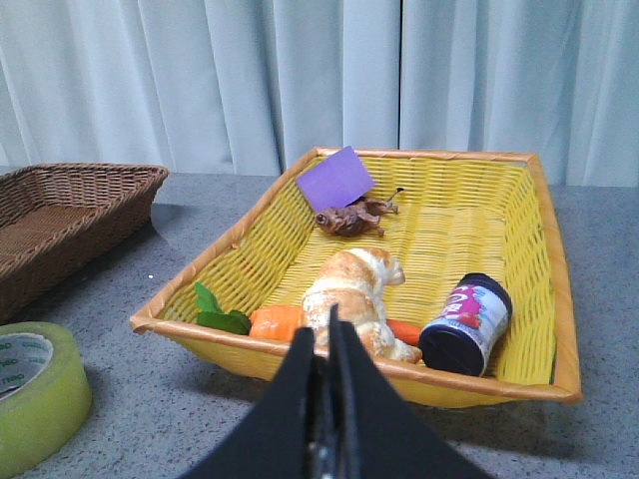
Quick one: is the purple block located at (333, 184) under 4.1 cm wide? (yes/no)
No.
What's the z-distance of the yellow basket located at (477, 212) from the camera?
~59 cm.
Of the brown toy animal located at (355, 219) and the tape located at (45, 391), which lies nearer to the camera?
The tape.
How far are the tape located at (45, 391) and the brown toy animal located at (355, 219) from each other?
~33 cm.
